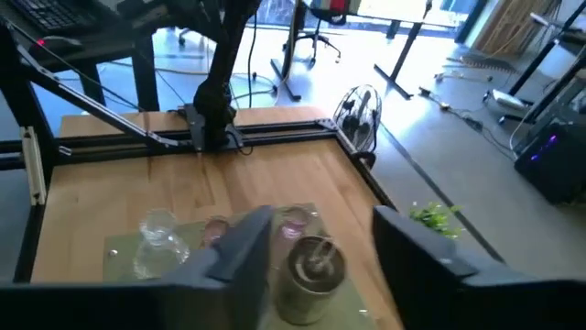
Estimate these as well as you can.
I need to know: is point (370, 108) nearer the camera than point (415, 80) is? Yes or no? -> Yes.
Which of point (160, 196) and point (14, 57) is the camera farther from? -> My answer is point (160, 196).
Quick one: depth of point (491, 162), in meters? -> 2.65 m from the camera.
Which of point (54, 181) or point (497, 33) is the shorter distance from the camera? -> The closer one is point (54, 181).
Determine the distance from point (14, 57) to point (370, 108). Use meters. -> Roughly 1.94 m in a straight line.
